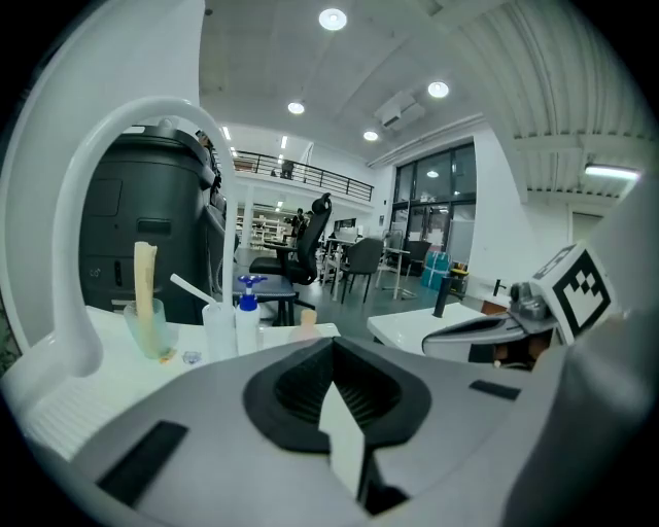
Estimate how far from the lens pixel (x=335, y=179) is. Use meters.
5.59

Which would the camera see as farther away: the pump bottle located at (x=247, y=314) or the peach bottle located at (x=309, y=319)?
peach bottle

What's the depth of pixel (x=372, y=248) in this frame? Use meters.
1.59

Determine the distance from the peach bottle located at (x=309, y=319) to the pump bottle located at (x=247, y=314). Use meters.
0.11

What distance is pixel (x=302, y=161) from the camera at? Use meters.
5.20

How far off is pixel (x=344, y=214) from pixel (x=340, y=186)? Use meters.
1.29

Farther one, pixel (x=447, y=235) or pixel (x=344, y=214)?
pixel (x=344, y=214)

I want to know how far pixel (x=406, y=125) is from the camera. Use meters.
3.73

